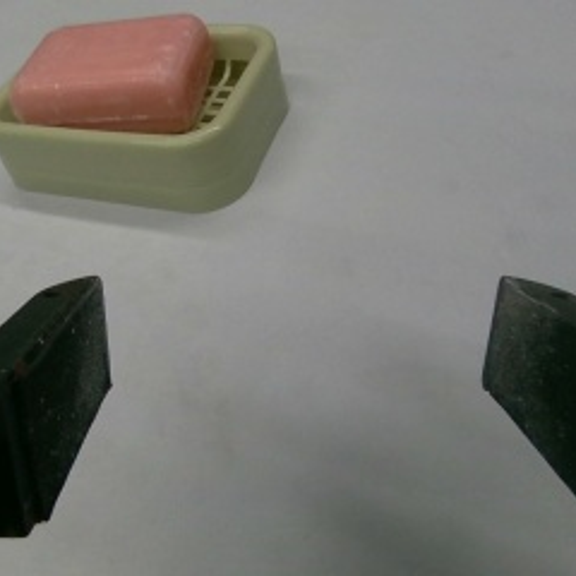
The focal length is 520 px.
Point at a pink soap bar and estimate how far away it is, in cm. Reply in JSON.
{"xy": [114, 75], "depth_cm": 20.2}
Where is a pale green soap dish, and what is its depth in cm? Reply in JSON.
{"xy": [186, 174], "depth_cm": 19.6}
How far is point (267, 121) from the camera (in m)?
0.220
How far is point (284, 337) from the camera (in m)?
0.170
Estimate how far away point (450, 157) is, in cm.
20.4
